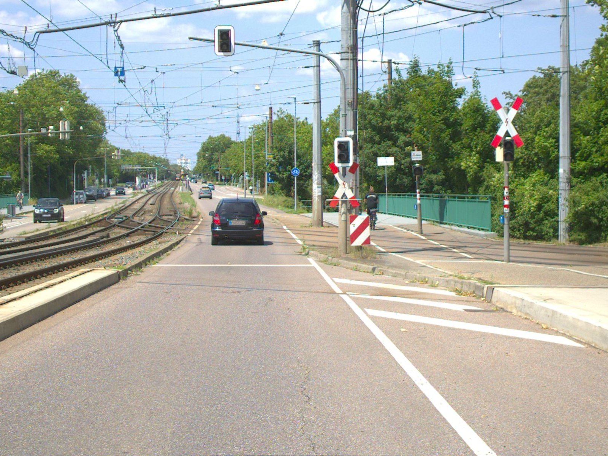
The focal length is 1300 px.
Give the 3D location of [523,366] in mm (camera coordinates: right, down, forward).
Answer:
(2115, 1323, 12608)

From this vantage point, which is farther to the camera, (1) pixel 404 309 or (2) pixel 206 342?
(1) pixel 404 309

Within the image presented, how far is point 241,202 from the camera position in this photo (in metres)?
42.5

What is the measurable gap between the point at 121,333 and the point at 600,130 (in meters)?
31.9

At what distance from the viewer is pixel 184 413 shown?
9.54 meters

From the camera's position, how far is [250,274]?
92.2ft

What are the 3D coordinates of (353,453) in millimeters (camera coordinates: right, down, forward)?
(310, 1384, 8069)

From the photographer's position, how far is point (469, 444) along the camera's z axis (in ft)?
27.6

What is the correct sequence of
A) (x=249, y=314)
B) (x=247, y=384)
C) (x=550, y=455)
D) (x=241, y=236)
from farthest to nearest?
(x=241, y=236)
(x=249, y=314)
(x=247, y=384)
(x=550, y=455)

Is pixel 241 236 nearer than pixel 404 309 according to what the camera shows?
No

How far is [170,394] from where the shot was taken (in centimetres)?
1045

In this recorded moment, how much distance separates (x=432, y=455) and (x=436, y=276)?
17.7 meters

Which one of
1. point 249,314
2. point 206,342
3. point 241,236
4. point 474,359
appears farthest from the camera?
point 241,236

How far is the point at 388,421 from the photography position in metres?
9.23

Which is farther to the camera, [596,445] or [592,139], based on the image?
[592,139]

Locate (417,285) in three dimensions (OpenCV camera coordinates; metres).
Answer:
(2.15, 1.08, 24.71)

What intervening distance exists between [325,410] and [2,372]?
3461mm

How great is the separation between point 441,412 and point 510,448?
1383 mm

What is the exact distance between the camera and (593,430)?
8938mm

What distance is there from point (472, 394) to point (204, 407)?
7.60 ft

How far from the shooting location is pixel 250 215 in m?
42.4

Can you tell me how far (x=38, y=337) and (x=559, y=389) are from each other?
642 cm

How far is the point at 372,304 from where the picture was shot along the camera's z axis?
2004 centimetres
